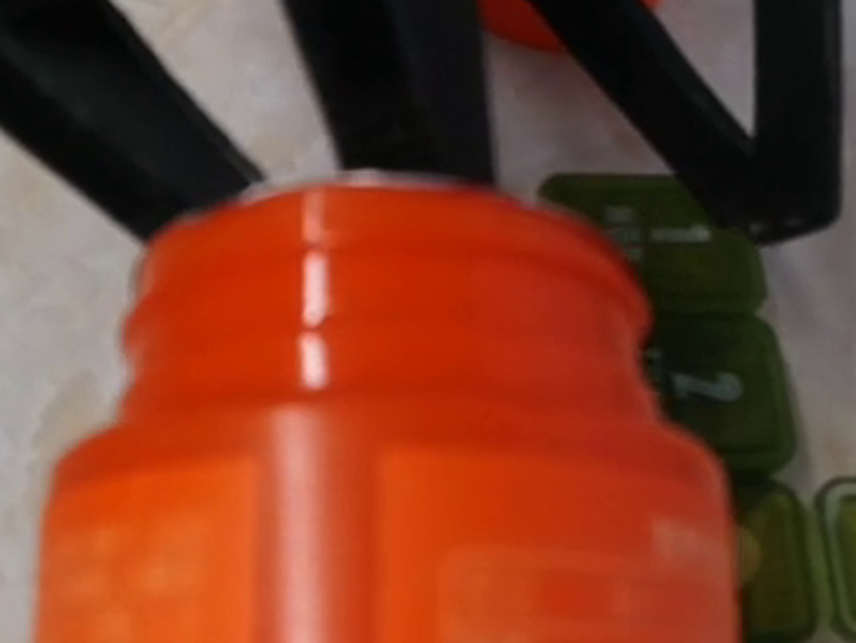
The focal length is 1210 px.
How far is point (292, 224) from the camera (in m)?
0.080
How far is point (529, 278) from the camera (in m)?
0.080
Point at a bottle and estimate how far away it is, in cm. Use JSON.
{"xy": [387, 615], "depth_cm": 6.4}
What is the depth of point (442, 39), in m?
0.089
